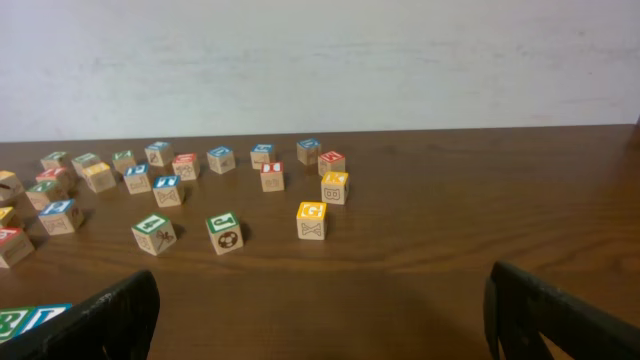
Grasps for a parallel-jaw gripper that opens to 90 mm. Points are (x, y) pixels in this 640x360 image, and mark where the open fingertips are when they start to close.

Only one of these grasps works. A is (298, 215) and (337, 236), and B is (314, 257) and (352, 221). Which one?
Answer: A

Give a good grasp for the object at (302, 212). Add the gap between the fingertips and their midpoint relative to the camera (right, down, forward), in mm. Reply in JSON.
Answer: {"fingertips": [[289, 243], [329, 211]], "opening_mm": 71, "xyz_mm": [-7, 55, 371]}

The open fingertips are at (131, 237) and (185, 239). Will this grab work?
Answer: Yes

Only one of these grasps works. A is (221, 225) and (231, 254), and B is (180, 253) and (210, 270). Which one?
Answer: A

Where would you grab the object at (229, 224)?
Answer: [[202, 246], [249, 231]]

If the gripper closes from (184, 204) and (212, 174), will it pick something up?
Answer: No

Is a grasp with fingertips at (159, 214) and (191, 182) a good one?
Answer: Yes

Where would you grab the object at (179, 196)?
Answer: [[151, 199], [191, 194]]

